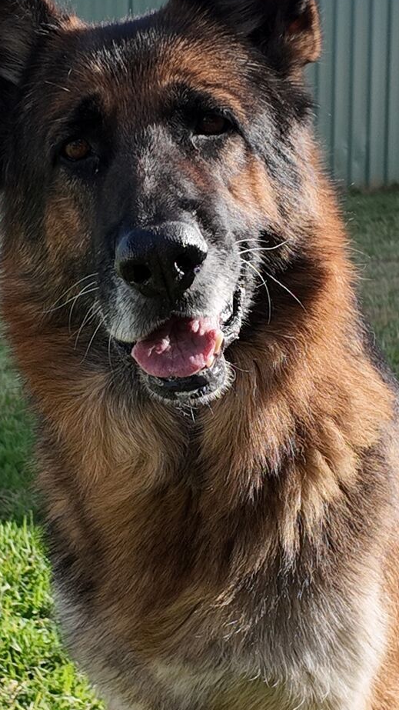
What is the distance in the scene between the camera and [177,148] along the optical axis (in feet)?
6.79

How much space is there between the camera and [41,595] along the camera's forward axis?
11.1ft

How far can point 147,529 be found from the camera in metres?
2.00

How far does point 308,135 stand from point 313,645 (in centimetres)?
109

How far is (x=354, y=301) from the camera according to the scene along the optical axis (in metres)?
2.23

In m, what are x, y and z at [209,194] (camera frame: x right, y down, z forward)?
(0.02, -0.30, 1.98)

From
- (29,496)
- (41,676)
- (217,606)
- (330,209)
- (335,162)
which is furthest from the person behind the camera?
(335,162)

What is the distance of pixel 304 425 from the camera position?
6.50 feet

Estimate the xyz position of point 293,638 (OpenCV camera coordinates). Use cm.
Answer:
(16, 49, 184)

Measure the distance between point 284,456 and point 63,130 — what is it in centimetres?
83

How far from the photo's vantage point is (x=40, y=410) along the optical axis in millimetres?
2205

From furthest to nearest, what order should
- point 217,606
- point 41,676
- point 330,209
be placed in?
point 41,676
point 330,209
point 217,606

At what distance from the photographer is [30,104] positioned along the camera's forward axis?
237 centimetres

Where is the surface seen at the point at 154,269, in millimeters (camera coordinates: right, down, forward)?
(-80, -150, 1853)

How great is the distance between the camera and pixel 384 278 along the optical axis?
7.91m

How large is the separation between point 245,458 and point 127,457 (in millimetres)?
251

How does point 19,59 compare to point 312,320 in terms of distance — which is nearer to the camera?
point 312,320

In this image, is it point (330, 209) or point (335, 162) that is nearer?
point (330, 209)

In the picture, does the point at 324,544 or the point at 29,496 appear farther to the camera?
the point at 29,496

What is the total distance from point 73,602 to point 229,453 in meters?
0.43

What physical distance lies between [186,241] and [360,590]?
2.26ft

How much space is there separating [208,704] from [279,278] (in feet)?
2.62

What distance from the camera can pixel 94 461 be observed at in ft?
6.90
